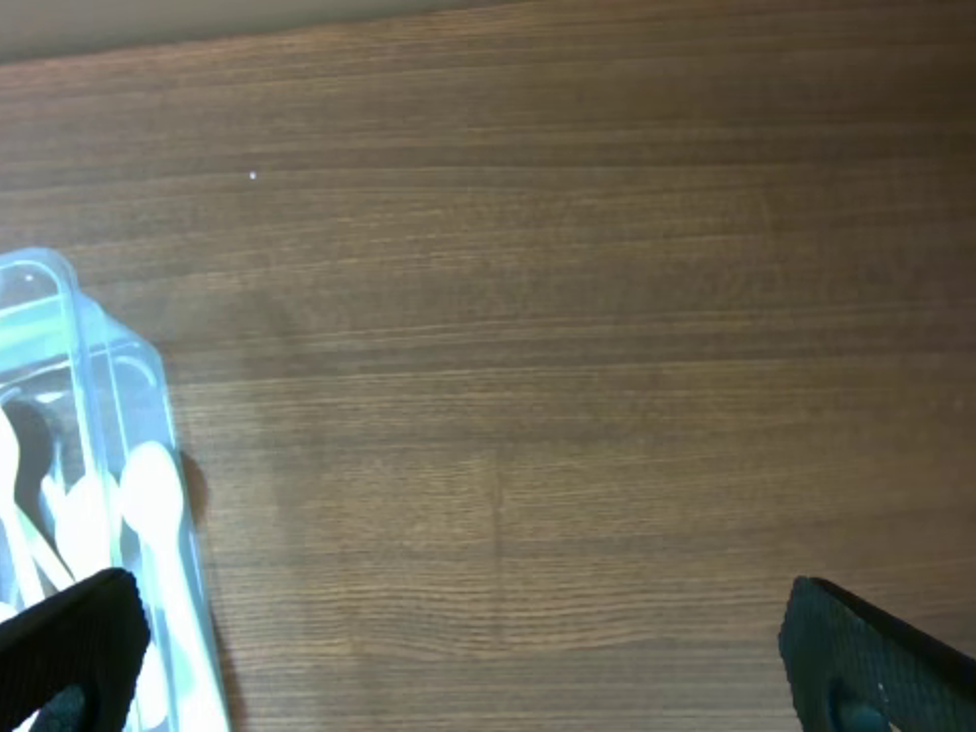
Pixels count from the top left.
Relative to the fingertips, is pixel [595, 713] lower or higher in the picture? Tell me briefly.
Pixel [595, 713] is lower in the picture.
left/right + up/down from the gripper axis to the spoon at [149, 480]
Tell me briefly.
Go 164 mm to the left and 126 mm down.
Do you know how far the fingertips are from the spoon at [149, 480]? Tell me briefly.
Close to 297 mm.
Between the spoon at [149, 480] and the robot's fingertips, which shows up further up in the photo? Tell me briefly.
In the photo, the spoon at [149, 480] appears further up.
